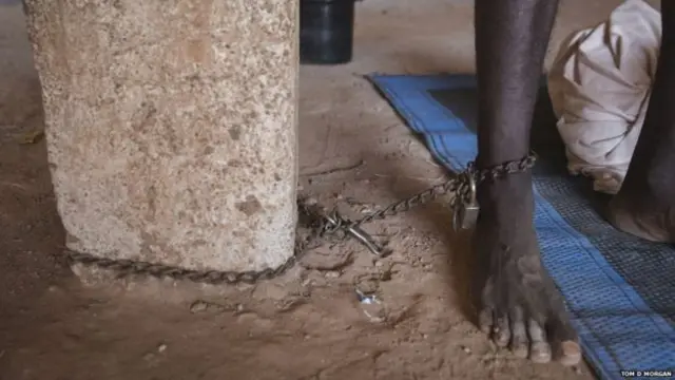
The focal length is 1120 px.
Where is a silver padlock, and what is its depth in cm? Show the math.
Position in the image: (466, 208)
Edge pixels: (462, 228), (473, 175)
Span in the image = √((473 - 462)² + (228 - 175)²) = 54 px
Physical span ≈ 6.5 cm
Depth = focal length × physical span / span in the image = 1120 × 6.5 / 54 = 134.8 cm
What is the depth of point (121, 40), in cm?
121.4
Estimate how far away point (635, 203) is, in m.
1.457
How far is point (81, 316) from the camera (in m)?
1.269
